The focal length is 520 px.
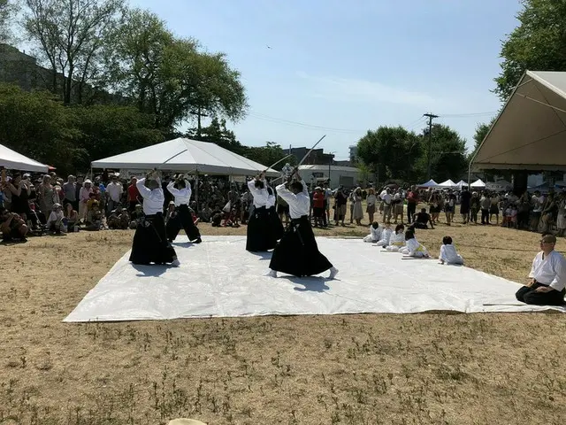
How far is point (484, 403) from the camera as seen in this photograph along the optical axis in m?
3.54

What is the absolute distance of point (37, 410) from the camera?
3254 millimetres

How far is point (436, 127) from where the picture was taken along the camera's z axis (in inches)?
2318

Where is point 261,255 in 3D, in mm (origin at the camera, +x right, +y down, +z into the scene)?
(-414, 819, 9883)

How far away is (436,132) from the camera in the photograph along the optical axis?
192 feet

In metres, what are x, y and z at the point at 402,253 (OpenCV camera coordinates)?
(2.44, 0.84, 10.55)

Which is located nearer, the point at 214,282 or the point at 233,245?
the point at 214,282

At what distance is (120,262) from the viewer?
8477 mm

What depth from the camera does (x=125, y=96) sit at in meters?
38.4

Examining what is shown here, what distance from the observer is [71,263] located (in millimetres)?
8586

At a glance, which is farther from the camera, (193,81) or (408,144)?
(408,144)

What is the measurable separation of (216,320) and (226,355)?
1.08 m

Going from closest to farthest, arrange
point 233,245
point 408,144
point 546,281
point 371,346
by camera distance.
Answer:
point 371,346 < point 546,281 < point 233,245 < point 408,144

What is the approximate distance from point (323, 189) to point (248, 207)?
2589 mm

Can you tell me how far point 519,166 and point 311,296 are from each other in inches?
627

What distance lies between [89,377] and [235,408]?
3.92ft

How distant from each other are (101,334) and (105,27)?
34903mm

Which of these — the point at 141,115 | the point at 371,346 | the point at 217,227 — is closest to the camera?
the point at 371,346

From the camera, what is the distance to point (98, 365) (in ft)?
13.3

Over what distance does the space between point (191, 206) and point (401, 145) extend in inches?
1697

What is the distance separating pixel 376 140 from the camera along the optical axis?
57.4 metres

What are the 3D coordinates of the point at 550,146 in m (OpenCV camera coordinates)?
(9.24, -2.27, 17.88)

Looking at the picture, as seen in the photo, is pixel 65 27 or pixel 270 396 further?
pixel 65 27
